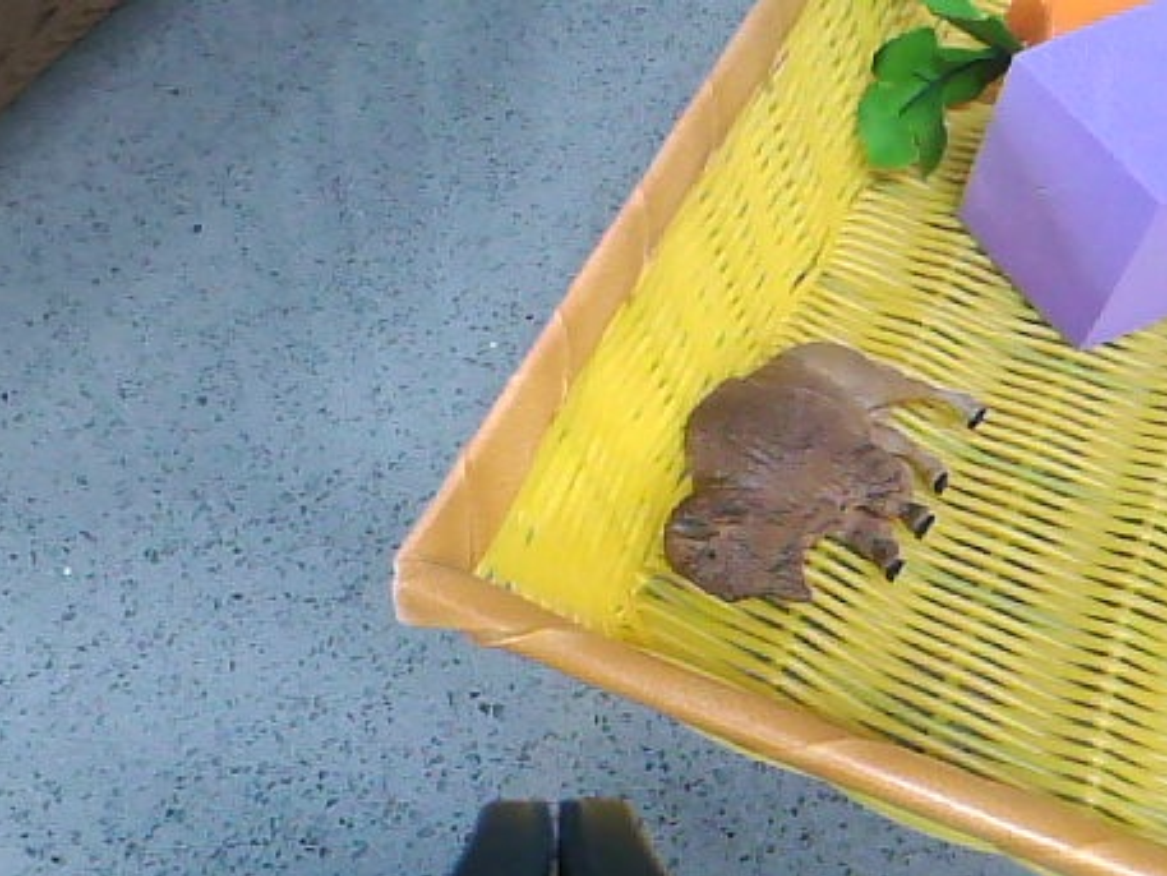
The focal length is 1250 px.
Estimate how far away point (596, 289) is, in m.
0.270
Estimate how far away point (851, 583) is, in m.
0.300
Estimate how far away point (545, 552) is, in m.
0.262
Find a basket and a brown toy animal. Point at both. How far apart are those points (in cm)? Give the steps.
Basket: at (1109, 683), depth ≈ 28.8 cm
Brown toy animal: at (798, 453), depth ≈ 29.1 cm
Gap across the image ≈ 8.8 cm
Depth gap = 29.1 − 28.8 = 0.3 cm
Total distance = √(gap across the image² + depth gap²) = √(8.8² + 0.3²) = 8.8 cm
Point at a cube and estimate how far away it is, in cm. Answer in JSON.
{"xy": [1155, 146], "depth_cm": 30.8}
